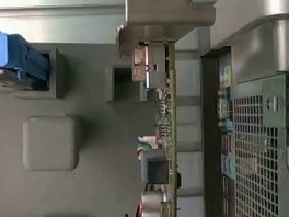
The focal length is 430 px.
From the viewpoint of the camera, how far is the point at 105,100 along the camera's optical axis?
0.368 m

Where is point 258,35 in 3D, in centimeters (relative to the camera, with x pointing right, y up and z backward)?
(6.5, 4.1, -25.1)

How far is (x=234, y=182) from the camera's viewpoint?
0.325m

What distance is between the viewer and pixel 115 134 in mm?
368

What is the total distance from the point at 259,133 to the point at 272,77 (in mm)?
41

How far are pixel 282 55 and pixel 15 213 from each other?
256mm

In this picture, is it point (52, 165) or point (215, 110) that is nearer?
point (52, 165)

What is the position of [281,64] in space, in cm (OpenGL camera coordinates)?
(6.8, 2.2, -22.1)

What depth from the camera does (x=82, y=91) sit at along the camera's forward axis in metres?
0.366

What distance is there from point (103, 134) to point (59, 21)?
104mm

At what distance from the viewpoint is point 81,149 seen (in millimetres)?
366

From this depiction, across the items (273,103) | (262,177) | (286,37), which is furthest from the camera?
(262,177)

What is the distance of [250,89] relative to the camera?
28.4 centimetres

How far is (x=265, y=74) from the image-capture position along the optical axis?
245 mm

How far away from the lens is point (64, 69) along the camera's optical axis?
0.361 metres

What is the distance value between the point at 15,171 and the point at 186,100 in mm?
159

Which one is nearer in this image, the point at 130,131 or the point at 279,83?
the point at 279,83
